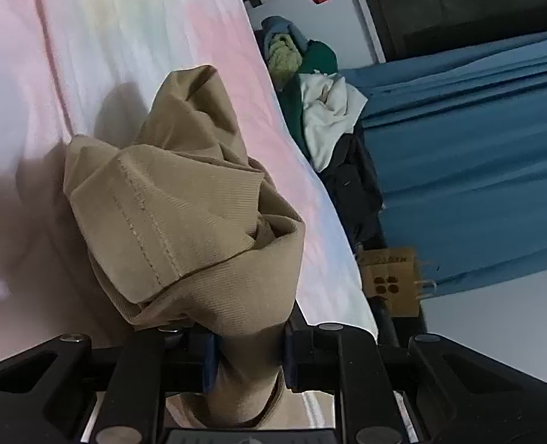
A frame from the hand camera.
If I'm looking through this camera, how far away is the spot at pixel (x=318, y=155) in meters? No need to be exact. Tell me briefly. Roughly 1.3 m.
nearer the camera? the spot at pixel (x=27, y=188) or the spot at pixel (x=497, y=337)
Answer in a sentence. The nearer one is the spot at pixel (x=27, y=188).
Which of the spot at pixel (x=340, y=158) or the spot at pixel (x=506, y=149) is the shorter distance from the camera? Answer in a sentence. The closer one is the spot at pixel (x=340, y=158).
